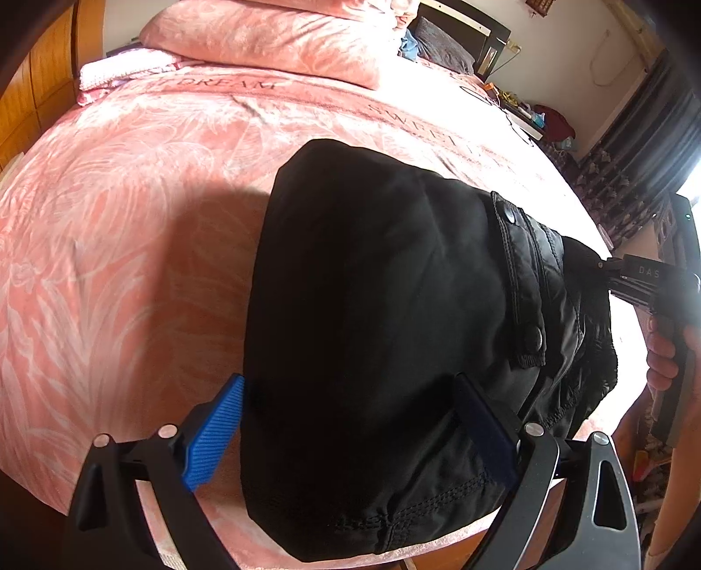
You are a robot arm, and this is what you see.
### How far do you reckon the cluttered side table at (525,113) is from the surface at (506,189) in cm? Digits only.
166.7

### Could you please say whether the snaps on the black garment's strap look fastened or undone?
They look fastened.

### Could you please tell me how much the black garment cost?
I'm sorry, but I can't tell its price from the photo.

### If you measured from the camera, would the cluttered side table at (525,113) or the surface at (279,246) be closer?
surface at (279,246)

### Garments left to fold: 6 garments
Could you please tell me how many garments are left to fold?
6 garments

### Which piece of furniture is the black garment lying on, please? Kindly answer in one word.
Bed

